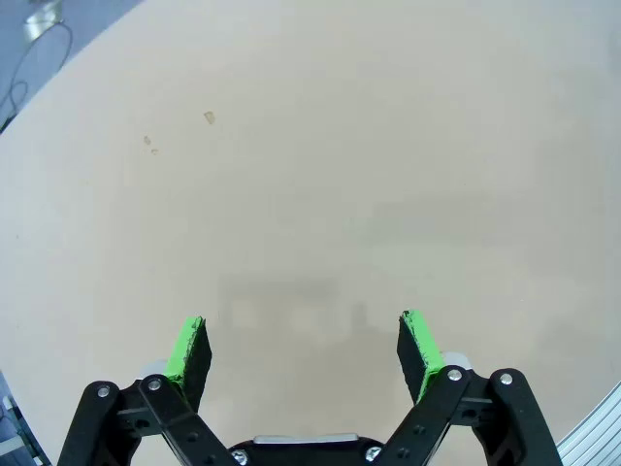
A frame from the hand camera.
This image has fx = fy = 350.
camera depth of the point at column 119, row 161:
27.6cm
proximity winner the point at column 590, row 246 vs the point at column 107, row 133:
the point at column 590, row 246
the point at column 312, row 170 camera depth:
26.3cm
lens-to-point at column 315, row 183 distance:
26.2cm
